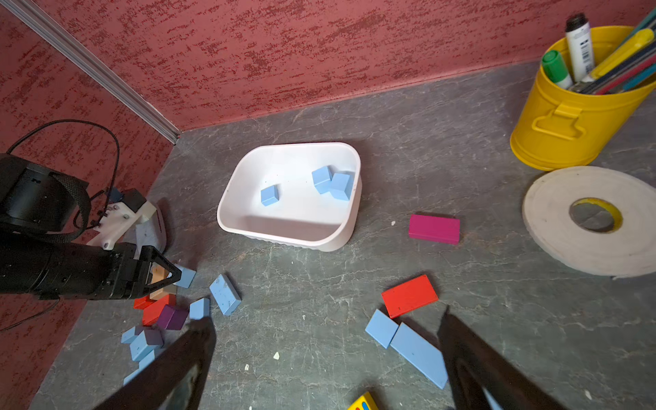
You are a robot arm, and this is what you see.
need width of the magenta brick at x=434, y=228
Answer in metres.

About 0.036m

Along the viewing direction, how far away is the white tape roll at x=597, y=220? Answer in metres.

About 0.260m

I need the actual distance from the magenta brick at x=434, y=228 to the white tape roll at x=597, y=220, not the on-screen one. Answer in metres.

About 0.170m

